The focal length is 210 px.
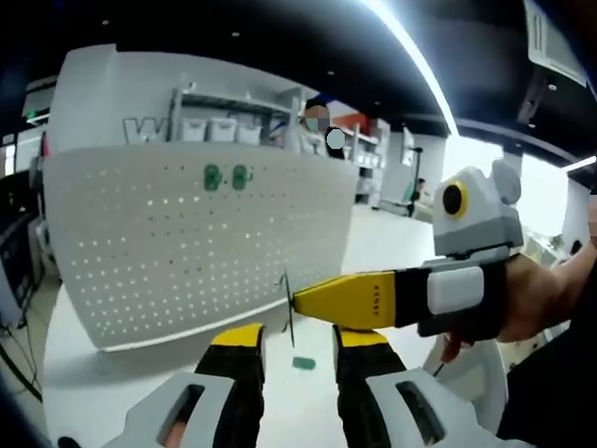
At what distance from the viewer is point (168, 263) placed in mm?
303

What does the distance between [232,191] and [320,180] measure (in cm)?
22.3

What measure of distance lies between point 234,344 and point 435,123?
19.091 feet

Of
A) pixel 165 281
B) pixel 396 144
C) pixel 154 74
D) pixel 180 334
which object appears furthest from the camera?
pixel 396 144

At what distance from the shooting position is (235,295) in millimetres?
421

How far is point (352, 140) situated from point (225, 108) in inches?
87.62

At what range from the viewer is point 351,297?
89 mm

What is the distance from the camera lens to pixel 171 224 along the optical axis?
0.958 ft

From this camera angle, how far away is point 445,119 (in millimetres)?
3563

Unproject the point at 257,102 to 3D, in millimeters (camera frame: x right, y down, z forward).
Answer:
(-498, -1496, 2272)

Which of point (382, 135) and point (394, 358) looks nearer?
point (394, 358)

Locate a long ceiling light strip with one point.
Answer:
(412, 53)

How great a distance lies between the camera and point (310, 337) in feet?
1.368

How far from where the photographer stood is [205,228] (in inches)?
13.22

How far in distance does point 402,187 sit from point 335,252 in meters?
4.856

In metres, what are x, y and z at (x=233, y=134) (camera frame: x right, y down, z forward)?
(-0.717, -0.998, 2.135)

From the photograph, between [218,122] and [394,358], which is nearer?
[394,358]

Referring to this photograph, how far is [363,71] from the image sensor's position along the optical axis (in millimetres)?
2652
